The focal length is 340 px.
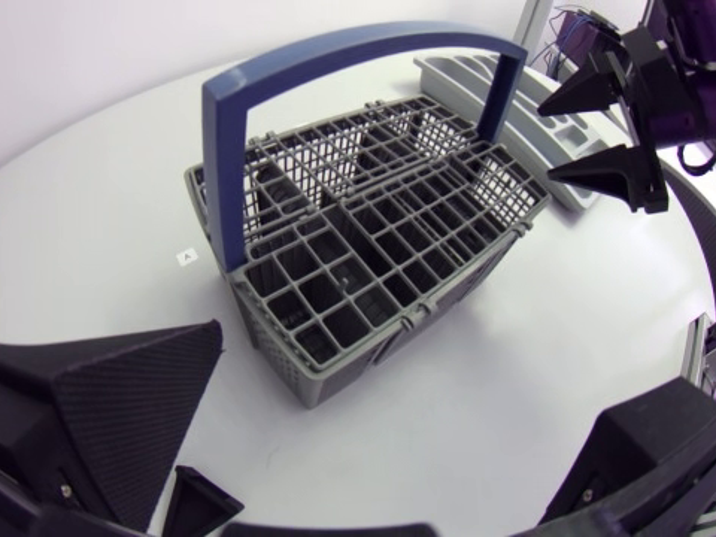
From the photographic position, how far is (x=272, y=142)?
20.4 centimetres

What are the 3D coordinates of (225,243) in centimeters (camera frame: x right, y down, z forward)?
(-5.6, -1.0, 13.6)

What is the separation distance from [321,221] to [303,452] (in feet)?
0.538

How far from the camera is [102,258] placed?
26.5cm

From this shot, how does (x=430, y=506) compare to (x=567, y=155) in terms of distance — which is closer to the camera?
(x=430, y=506)

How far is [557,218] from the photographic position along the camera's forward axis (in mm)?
395

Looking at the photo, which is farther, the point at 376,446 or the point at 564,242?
the point at 564,242

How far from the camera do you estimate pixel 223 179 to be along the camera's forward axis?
11.0 centimetres

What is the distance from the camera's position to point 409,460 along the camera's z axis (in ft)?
0.735

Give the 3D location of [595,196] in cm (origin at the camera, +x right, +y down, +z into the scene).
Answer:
(34.6, -9.5, 39.2)

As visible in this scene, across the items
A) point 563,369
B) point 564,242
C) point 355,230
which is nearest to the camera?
point 355,230

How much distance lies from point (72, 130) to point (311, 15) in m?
0.511

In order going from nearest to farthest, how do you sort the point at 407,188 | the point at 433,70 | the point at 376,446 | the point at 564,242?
the point at 407,188 → the point at 376,446 → the point at 564,242 → the point at 433,70

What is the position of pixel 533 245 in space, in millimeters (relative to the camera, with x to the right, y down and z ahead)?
(207, -24, 360)

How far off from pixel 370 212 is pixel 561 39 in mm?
1483

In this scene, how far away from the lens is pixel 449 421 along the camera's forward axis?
24.4cm

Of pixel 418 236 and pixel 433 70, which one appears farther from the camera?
pixel 433 70

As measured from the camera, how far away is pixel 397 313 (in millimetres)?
151

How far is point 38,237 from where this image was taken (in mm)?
257

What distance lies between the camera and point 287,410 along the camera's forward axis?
23.1 centimetres

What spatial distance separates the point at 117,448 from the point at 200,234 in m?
0.282

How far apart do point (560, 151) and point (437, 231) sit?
1.284ft

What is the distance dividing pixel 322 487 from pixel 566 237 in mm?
390
